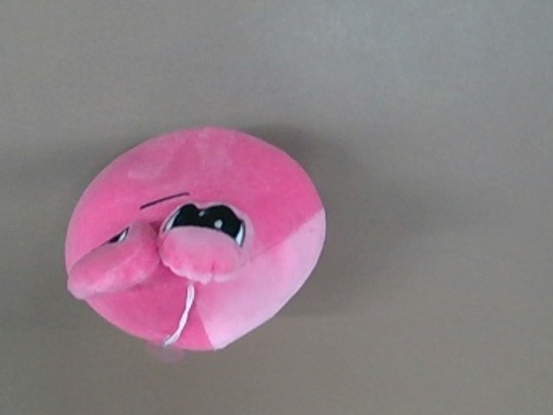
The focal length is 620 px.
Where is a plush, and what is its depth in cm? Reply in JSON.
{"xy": [196, 236], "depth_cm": 35.3}
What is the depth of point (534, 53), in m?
0.489
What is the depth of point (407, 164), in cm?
51.4
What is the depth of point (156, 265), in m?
0.366
